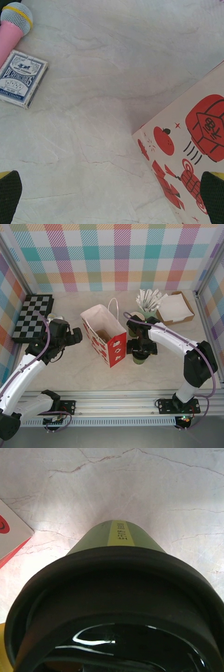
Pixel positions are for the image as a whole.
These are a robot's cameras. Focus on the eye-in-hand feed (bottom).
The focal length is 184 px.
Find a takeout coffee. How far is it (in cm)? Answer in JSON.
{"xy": [117, 588], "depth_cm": 5.5}
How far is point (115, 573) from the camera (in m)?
0.060
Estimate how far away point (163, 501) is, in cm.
15.2
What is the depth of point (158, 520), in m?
0.158
